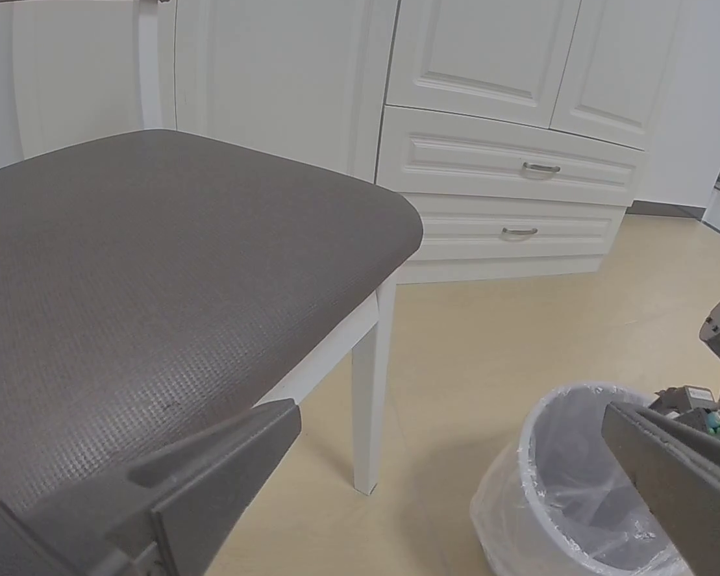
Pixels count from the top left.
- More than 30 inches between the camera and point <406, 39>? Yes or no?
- No.
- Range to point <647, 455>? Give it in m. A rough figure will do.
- Close to 0.06 meters.
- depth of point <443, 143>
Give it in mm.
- I'd estimate 646 millimeters.
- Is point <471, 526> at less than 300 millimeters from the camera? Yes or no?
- No.
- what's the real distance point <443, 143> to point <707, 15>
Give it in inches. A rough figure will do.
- Close to 73 inches.
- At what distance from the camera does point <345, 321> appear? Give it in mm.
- I'd estimate 221 millimeters.
